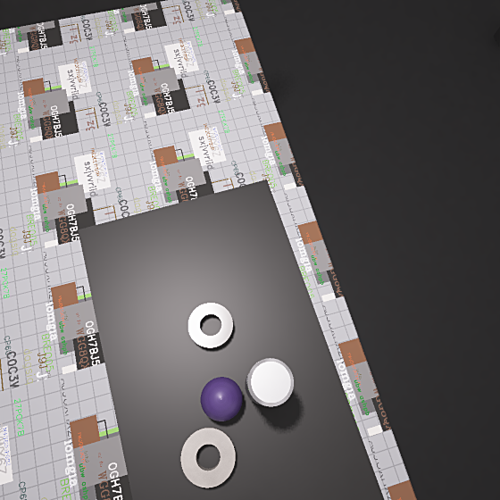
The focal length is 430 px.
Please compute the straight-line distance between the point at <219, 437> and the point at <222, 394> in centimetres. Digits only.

6.7

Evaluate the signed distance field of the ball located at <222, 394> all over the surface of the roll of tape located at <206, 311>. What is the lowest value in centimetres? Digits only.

4.2

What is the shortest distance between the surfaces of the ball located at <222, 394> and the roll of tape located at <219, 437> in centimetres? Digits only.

1.2

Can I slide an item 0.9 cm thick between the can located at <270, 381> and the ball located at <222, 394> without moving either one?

no

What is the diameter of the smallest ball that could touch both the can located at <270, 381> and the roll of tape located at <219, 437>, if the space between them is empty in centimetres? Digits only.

5.5

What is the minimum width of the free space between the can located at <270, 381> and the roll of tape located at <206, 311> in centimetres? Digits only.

5.4

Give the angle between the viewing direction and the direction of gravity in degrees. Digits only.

19

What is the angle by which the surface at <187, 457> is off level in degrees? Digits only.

0

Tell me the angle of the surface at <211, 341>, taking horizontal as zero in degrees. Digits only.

0

